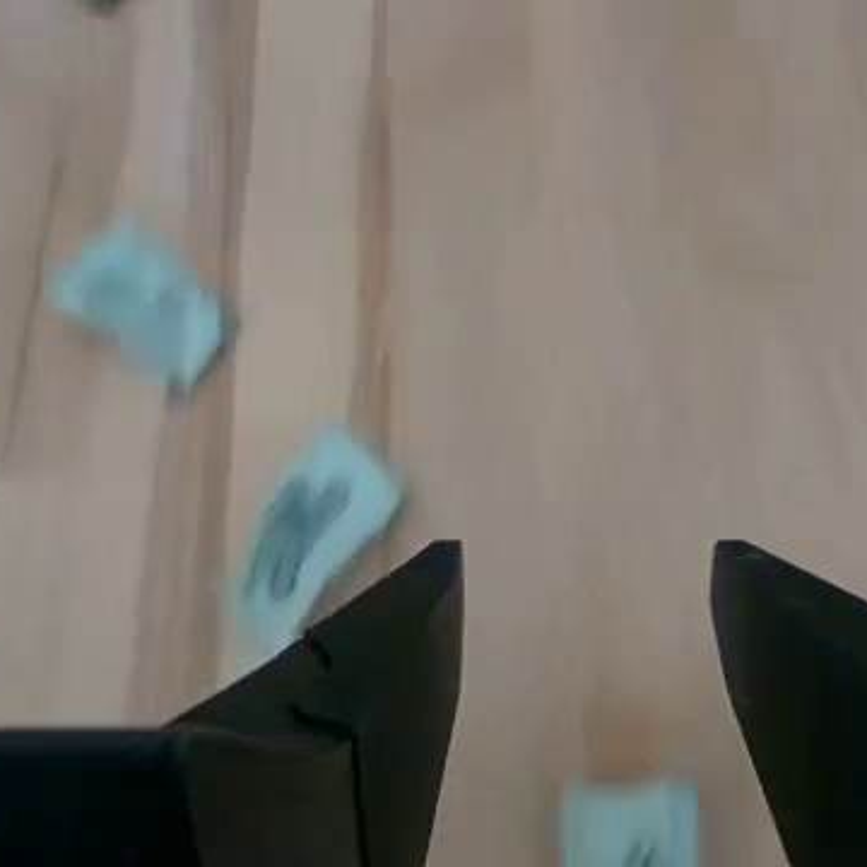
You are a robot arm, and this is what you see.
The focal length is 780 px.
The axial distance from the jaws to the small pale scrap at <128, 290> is 0.140 m.
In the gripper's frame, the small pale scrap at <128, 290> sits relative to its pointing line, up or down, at 0.015 m up.
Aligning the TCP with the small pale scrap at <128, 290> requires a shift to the left.
